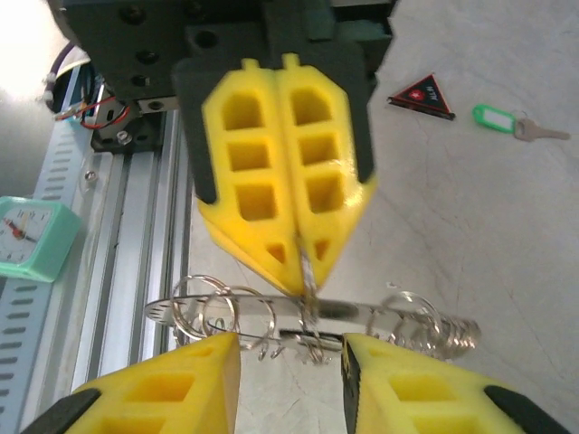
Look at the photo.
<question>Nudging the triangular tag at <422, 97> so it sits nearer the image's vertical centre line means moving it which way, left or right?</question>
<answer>left</answer>
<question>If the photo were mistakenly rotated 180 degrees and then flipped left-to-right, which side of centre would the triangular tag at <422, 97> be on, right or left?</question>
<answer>right</answer>
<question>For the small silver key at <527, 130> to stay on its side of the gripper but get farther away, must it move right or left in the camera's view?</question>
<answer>right</answer>
